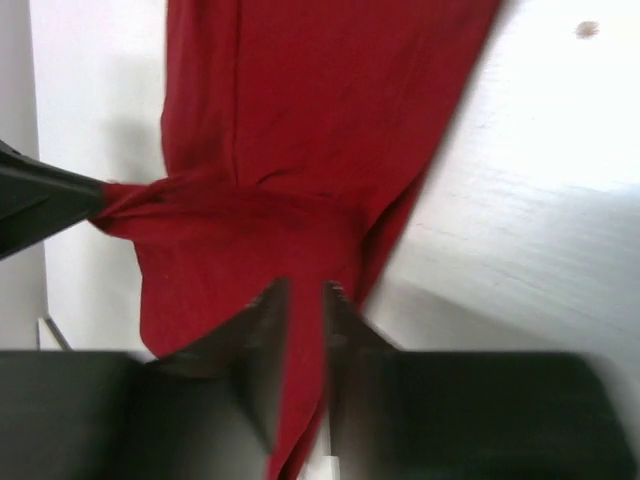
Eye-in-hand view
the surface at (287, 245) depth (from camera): 0.22 meters
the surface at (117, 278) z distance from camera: 0.46 meters
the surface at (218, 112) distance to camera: 0.25 meters
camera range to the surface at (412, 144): 0.18 meters
